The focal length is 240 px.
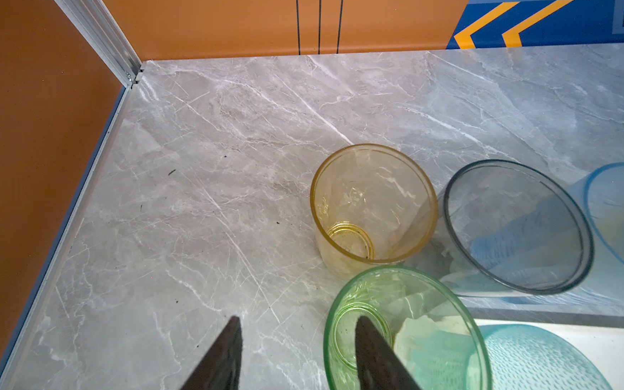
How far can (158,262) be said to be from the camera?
282 millimetres

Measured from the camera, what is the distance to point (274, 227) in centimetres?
30.1

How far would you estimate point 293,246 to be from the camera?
11.46 inches

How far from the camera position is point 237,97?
395 millimetres

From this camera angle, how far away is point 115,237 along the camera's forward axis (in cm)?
29.5

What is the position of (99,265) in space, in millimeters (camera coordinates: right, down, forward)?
(-262, 81, 281)

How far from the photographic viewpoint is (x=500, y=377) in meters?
0.14

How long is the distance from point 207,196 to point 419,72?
389 millimetres

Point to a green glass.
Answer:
(407, 339)

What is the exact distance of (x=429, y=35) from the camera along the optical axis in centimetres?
44.5

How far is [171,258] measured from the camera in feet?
0.94

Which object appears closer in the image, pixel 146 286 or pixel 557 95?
pixel 146 286

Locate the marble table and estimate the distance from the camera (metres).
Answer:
(205, 206), 0.313 metres

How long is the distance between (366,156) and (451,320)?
0.362ft

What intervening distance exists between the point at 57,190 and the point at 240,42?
375 mm

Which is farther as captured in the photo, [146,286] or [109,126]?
[109,126]

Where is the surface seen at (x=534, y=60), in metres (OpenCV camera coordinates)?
(0.371, -0.209, 0.421)

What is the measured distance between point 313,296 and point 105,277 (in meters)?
0.25

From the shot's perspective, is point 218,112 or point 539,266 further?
point 218,112
